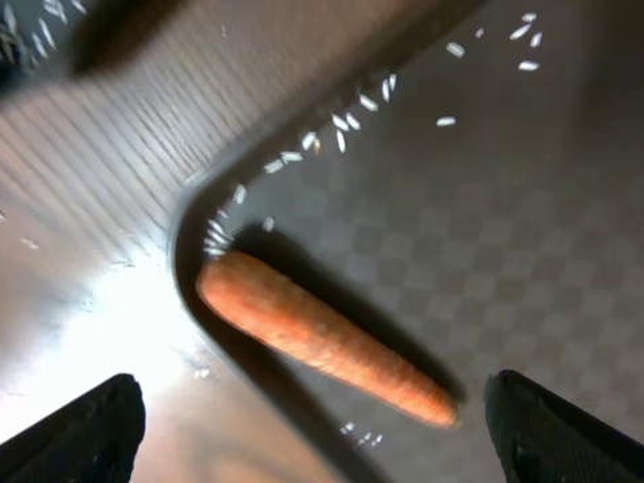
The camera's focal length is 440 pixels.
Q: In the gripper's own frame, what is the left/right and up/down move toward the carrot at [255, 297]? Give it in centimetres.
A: Go 2 centimetres to the left and 2 centimetres down.
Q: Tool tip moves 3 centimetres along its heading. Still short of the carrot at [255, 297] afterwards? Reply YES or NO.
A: YES.
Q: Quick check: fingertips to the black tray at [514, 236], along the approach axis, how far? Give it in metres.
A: About 0.09 metres.
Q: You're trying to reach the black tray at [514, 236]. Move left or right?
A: Should be right.
